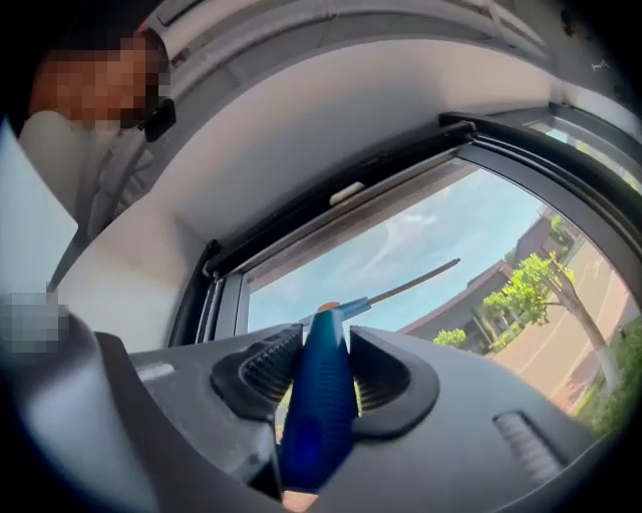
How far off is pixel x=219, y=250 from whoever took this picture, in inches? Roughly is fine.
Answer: 17in
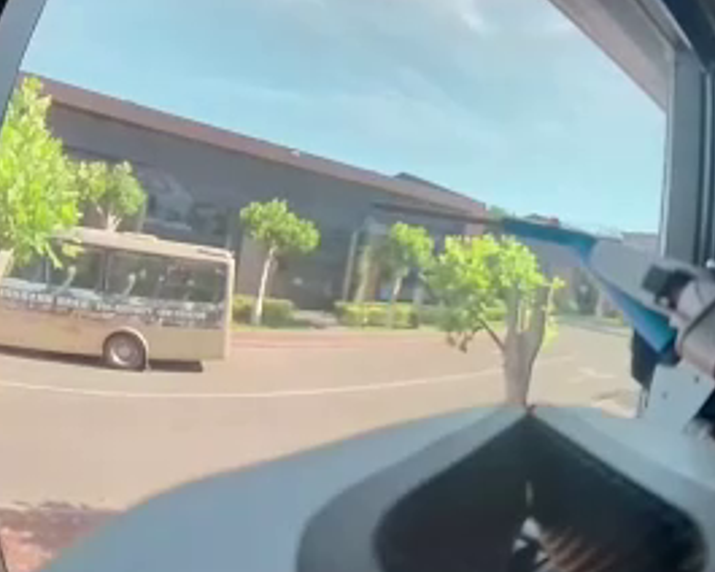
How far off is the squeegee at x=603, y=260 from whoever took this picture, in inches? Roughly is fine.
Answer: 10in
